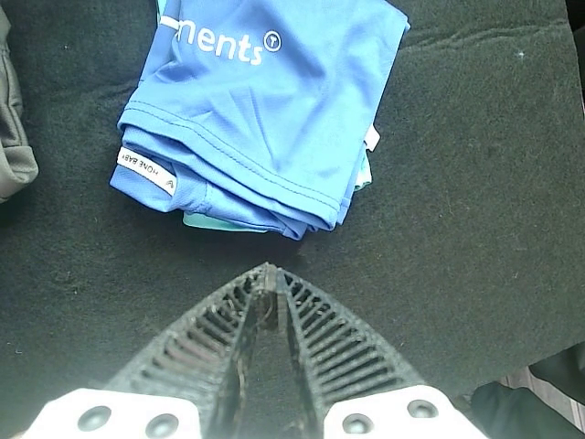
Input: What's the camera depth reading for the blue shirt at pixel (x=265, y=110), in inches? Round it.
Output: 11
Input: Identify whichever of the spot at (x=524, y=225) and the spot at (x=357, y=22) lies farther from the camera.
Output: spot at (x=524, y=225)
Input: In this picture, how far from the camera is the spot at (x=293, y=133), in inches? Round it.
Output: 11
